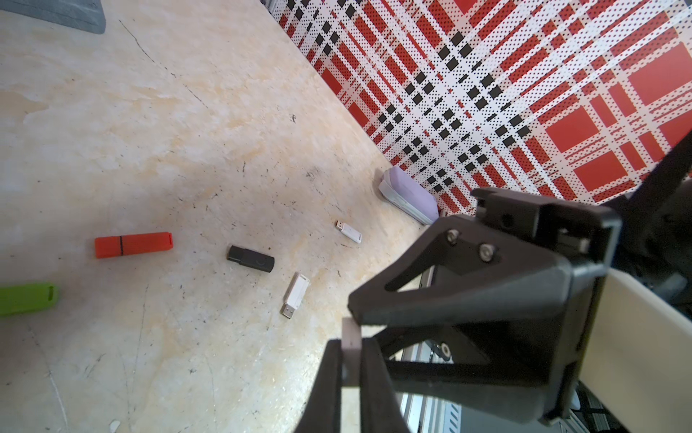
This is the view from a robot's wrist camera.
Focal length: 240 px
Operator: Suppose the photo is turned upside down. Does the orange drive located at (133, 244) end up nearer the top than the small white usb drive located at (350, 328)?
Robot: no
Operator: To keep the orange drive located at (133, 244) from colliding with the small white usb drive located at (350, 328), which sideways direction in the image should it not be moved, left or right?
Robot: right
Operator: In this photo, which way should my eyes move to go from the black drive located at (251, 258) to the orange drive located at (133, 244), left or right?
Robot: left
